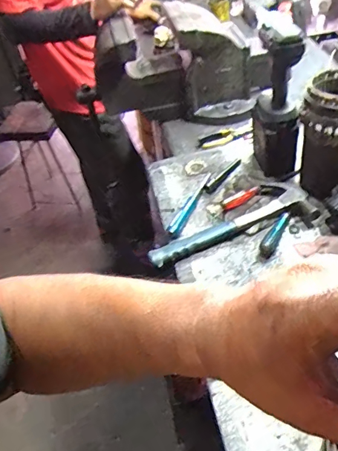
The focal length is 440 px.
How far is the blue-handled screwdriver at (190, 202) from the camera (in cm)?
94.0
